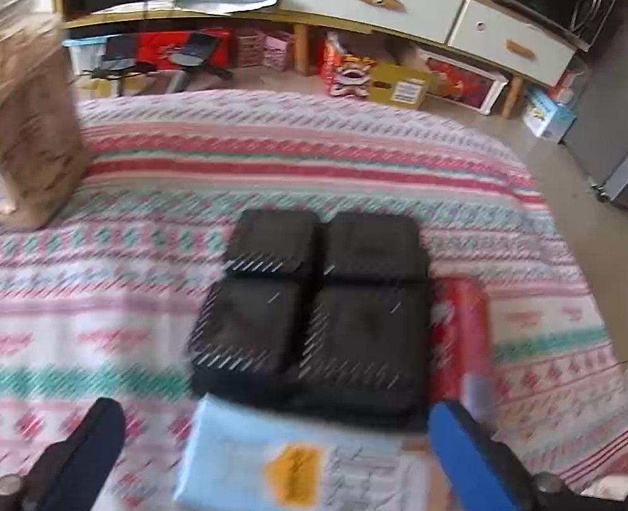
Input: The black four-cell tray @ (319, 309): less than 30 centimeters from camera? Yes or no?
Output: Yes
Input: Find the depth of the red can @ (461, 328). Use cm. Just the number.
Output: 18.1
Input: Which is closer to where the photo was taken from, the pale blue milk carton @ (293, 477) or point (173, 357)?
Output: pale blue milk carton @ (293, 477)
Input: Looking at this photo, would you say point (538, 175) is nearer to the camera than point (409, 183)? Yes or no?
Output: No
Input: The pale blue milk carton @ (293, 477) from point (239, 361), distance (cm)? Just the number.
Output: 5.2
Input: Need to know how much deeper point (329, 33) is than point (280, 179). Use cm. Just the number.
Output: 63.8
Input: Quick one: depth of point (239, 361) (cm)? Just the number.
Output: 15.0
